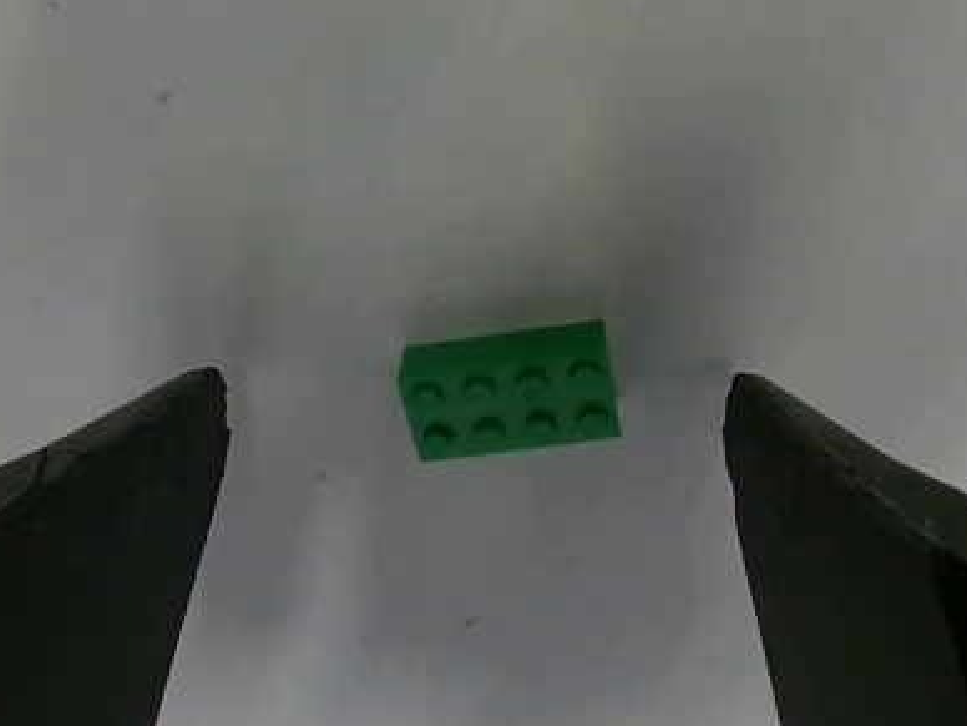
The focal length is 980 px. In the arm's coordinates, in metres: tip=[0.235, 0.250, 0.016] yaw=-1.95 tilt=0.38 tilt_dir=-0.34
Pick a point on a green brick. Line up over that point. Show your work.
Green brick: pixel (517, 390)
Where the gripper would land: (470, 393)
Offset right in the picture ≈ 0.008 m
Offset up in the picture ≈ 0.002 m
Picture right, in the arm's axes = (cos(yaw), sin(yaw)) = (cos(-1.95), sin(-1.95)) = (-0.370, -0.929)
Picture up, in the arm's axes = (-sin(yaw), cos(yaw)) = (0.929, -0.370)
Move = offset right × picture right + offset up × picture up = 0.008 × (-0.370, -0.929) + 0.002 × (0.929, -0.370) = (-0.001, -0.008) m
Goal = tip + move = (0.235, 0.250) + (-0.001, -0.008) = (0.234, 0.242) m
Length of the move = √((-0.001)² + (-0.008)²) = 0.008 m
Lined up already (within 0.02 m)? 0.008 < 0.02, so yes
